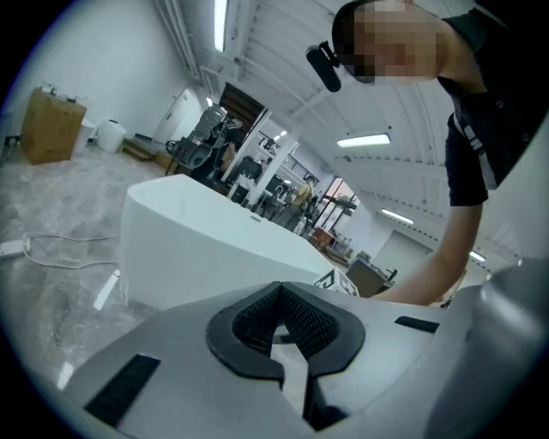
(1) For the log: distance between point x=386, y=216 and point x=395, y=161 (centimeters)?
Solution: 281.0 centimeters
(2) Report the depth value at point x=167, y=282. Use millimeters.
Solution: 428 millimeters
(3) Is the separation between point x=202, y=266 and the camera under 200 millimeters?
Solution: No
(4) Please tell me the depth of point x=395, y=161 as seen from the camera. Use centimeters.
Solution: 201.4 centimeters
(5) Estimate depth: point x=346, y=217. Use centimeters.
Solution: 457.6 centimeters
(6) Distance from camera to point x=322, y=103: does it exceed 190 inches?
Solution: No
